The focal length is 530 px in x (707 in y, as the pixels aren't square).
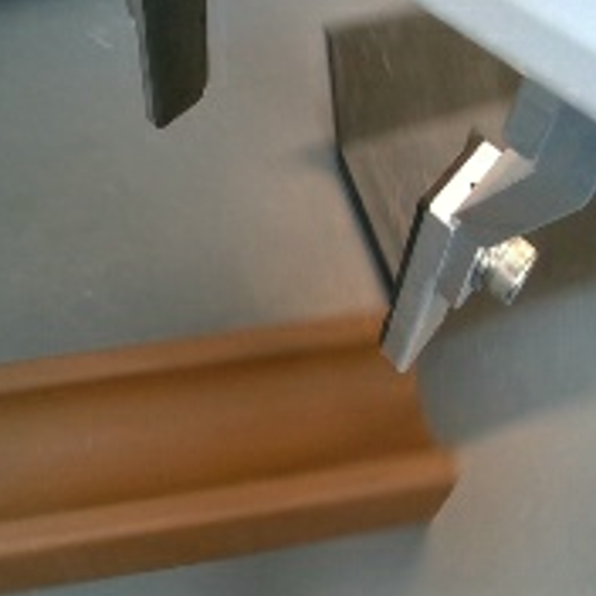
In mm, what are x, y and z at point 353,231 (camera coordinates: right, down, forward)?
(23, -21, 232)

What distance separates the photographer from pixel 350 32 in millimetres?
236

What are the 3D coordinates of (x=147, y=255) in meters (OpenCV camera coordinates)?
(-0.063, -0.013, 0.218)

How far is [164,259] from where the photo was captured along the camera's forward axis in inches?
8.58

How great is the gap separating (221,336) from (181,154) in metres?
0.100

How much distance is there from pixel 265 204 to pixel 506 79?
0.125 metres

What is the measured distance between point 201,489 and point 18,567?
0.054 metres

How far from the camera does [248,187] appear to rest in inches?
9.42

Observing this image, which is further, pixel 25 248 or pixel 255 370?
pixel 25 248

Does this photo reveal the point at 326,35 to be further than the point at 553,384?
Yes

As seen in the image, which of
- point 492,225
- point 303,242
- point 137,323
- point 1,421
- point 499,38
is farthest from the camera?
point 303,242

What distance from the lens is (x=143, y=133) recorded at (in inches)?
9.83

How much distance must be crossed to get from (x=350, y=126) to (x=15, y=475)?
0.173m

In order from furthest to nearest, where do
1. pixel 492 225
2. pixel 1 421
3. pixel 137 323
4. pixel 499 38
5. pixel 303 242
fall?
pixel 303 242
pixel 137 323
pixel 1 421
pixel 492 225
pixel 499 38

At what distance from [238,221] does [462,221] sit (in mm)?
133

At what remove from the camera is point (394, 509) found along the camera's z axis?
164 mm

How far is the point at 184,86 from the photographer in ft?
0.545

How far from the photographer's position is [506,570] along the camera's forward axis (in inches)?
6.91

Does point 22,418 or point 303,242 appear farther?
point 303,242

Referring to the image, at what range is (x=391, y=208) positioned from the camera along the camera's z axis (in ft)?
0.758

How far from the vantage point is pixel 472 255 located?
115 millimetres

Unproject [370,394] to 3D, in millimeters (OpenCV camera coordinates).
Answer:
(24, 24, 180)

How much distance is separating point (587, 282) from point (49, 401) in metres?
0.211
